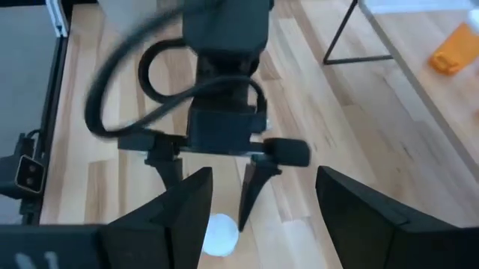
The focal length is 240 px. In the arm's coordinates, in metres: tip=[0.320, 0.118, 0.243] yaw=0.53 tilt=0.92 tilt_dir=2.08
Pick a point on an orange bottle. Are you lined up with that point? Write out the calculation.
Orange bottle: pixel (456, 54)
Spot straight below the gripper: (246, 249)
Error right in the image ~ 0.254 m
Error up in the image ~ 0.198 m
Image right, in the arm's axes = (cos(yaw), sin(yaw)) = (cos(0.53), sin(0.53)) = (0.863, 0.506)
Image up, in the arm's axes = (-sin(yaw), cos(yaw)) = (-0.506, 0.863)
Move = error right * image right + error up * image up = 0.254 * (0.863, 0.506) + 0.198 * (-0.506, 0.863) = (0.119, 0.299) m
New position = tip + move = (0.320, 0.118) + (0.119, 0.299) = (0.439, 0.417) m
Distance to move = sqrt(0.119**2 + 0.299**2) = 0.322 m
Lined up (within 0.02 m)? 0.322 >= 0.02, so no
